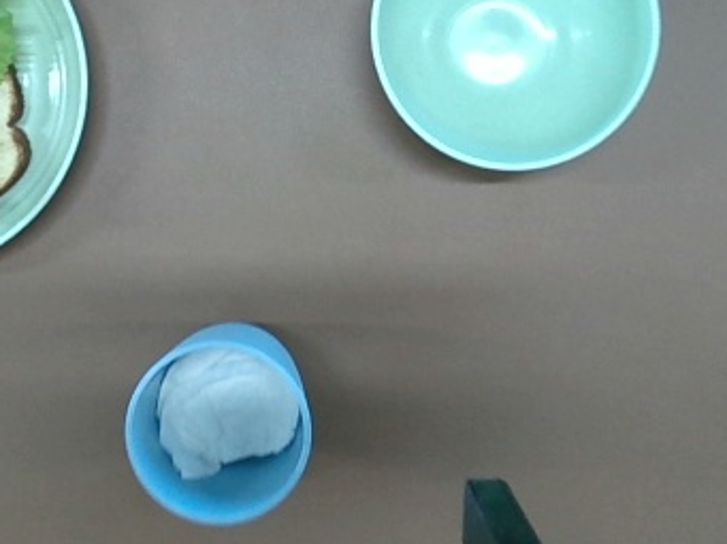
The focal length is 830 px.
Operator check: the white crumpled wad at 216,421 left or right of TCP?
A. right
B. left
B
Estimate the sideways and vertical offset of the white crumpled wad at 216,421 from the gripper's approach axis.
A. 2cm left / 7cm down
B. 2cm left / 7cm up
A
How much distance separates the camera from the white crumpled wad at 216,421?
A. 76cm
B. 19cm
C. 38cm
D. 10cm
C
